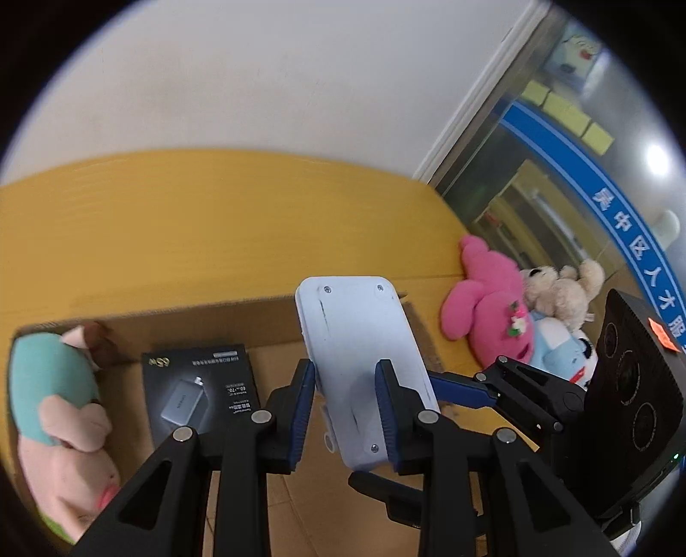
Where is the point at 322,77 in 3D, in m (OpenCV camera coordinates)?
(-0.047, -0.462, 0.414)

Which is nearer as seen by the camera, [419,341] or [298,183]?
[419,341]

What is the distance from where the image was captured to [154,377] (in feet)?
0.542

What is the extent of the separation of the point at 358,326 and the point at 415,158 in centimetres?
75.9

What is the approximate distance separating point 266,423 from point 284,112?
59.7 cm

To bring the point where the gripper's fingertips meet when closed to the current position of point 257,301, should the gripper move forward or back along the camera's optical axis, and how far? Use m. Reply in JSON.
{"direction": "forward", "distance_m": 0.083}

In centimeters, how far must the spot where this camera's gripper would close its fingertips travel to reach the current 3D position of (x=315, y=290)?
4.1

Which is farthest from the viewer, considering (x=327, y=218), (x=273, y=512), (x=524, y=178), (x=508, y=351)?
(x=524, y=178)

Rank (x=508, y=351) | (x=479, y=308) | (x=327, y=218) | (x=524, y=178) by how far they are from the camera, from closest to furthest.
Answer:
(x=508, y=351) → (x=479, y=308) → (x=327, y=218) → (x=524, y=178)

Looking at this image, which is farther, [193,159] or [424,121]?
[424,121]

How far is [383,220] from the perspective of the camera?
0.532m

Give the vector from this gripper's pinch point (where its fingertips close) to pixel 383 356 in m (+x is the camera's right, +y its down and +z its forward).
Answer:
(0.020, -0.004, 0.000)

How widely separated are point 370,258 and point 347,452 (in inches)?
14.36

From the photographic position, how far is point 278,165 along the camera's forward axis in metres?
0.506

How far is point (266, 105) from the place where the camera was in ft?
1.413

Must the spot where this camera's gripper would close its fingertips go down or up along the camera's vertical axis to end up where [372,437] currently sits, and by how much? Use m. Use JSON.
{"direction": "down", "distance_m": 0.031}

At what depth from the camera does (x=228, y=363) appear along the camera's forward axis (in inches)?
8.09

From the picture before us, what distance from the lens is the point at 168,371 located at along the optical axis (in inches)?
6.86

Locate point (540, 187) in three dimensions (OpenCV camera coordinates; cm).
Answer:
(54.9, -30.6, 54.1)

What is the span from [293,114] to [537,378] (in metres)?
0.618

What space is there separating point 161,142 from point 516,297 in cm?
75.8

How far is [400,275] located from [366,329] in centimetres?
32.7

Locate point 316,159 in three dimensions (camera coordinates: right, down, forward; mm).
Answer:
(-69, -340, 590)

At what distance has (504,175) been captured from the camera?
63.1 cm

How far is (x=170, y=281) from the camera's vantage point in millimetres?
269

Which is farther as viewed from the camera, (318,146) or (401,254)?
(318,146)

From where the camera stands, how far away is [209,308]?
0.193 meters
